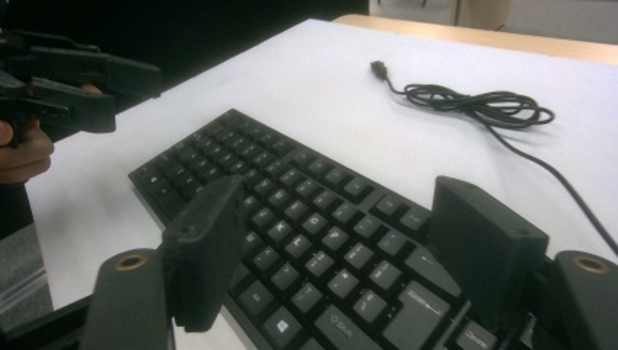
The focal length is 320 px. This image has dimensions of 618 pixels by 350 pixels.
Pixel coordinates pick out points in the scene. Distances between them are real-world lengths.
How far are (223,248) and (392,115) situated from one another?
27.2 cm

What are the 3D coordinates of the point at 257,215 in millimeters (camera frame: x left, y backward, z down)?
(36, -225, 28)

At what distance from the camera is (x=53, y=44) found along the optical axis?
237 millimetres

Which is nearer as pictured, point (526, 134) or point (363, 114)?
point (526, 134)

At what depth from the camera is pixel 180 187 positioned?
10.52 inches

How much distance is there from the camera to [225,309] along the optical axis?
0.20 metres

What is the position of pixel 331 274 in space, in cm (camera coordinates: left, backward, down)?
(-1.3, -18.2, 5.7)

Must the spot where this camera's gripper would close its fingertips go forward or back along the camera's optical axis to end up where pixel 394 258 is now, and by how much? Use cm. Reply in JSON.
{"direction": "forward", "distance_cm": 6.7}

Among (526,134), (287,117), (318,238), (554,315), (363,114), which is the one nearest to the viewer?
(554,315)

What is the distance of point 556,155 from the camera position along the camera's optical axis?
240 millimetres

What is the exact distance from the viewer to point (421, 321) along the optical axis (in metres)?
0.15

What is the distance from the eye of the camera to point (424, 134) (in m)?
0.29

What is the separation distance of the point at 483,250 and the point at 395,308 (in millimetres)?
98

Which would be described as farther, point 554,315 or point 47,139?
point 47,139

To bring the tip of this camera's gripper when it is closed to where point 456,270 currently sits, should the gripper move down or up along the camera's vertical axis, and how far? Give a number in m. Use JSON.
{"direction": "down", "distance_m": 0.020}

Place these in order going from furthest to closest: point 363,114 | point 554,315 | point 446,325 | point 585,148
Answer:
point 363,114 > point 585,148 > point 446,325 > point 554,315

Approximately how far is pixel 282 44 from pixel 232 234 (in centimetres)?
49.3

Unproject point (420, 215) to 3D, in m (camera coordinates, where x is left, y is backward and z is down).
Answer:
(-0.069, -0.195, 0.025)

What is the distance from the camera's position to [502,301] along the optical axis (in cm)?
7.0

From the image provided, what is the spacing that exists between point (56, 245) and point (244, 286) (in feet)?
0.64

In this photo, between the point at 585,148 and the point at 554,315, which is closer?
the point at 554,315

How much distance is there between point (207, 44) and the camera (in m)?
0.56

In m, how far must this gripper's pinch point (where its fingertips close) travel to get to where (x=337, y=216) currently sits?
0.10

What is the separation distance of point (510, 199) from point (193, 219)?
0.22 m

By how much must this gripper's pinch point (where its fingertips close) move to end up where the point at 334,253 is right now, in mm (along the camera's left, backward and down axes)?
(-7, -78, 40)

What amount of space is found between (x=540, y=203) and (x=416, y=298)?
12.1cm

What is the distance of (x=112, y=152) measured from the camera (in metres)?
0.36
